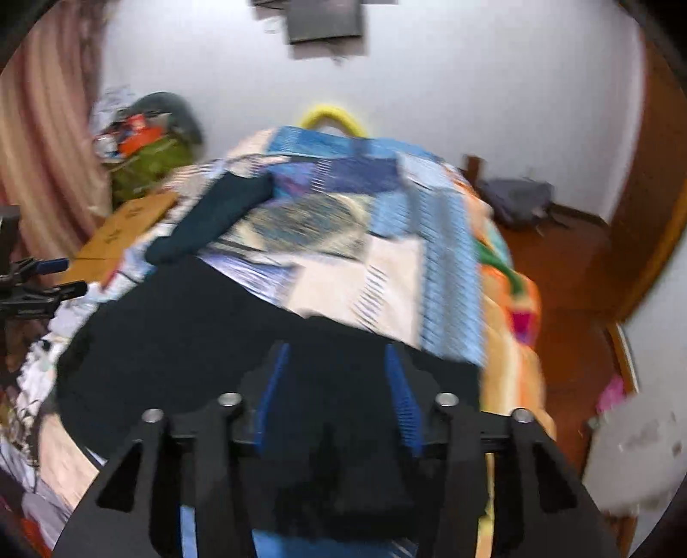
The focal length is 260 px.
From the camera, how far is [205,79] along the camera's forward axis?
1.112 metres

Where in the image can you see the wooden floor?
[572, 274]

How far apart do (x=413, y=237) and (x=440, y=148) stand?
1.276 metres

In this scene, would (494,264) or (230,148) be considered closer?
(494,264)

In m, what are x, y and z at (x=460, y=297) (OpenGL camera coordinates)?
(0.169, -0.016, -0.330)

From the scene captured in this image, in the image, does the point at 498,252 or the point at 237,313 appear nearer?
the point at 237,313

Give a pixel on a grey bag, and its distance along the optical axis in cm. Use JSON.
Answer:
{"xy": [515, 202], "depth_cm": 114.5}

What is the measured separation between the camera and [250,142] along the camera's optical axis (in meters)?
0.734

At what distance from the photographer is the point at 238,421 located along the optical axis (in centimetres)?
6.9

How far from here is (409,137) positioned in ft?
4.302

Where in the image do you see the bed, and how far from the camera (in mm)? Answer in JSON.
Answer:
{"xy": [386, 274], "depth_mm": 360}

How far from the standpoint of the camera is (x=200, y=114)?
130.8 centimetres

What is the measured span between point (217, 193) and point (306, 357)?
0.544m

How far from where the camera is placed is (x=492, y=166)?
131.8cm

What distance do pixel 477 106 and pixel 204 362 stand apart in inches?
64.51

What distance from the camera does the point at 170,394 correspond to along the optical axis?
0.203 meters

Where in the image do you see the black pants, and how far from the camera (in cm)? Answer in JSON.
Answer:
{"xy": [193, 335], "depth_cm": 24.6}

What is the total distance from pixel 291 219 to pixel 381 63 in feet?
4.046

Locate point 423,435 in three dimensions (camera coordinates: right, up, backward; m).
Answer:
(0.025, -0.043, -0.064)

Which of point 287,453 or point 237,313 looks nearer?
point 287,453

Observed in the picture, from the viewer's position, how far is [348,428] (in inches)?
7.79
